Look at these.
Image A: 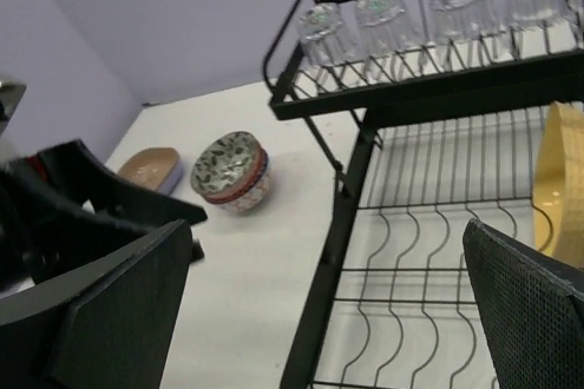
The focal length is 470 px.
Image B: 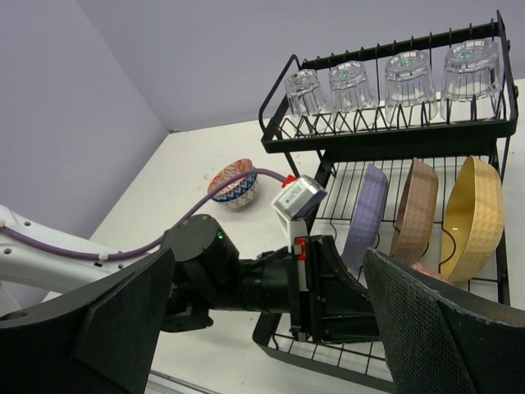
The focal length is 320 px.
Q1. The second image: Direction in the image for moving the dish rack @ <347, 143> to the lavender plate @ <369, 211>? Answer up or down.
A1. Down

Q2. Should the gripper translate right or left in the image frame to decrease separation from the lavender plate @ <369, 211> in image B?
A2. Right

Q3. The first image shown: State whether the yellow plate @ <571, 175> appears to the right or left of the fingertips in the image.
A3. Right

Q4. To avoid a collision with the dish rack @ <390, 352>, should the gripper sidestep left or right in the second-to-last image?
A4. Left

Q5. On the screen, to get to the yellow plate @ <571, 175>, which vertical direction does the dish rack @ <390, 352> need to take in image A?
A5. Up

